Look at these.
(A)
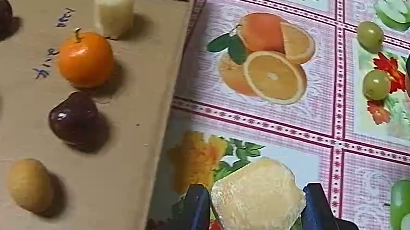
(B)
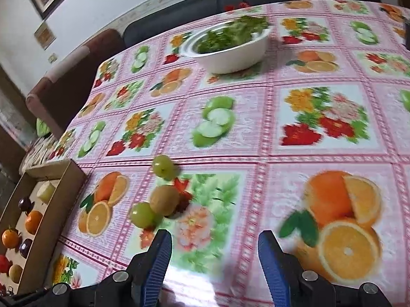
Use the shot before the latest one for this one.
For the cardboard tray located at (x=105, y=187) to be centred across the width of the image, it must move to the right.
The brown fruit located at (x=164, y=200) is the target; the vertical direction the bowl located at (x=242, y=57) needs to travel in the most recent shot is down.
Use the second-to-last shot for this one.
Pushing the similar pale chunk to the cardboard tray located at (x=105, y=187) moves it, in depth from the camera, farther
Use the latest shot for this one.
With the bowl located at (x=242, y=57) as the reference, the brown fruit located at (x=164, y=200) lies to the left in the picture.
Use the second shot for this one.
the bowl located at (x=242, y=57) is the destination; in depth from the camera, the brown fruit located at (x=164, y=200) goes farther
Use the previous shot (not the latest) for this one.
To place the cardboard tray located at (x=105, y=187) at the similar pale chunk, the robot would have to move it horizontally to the right in the image.
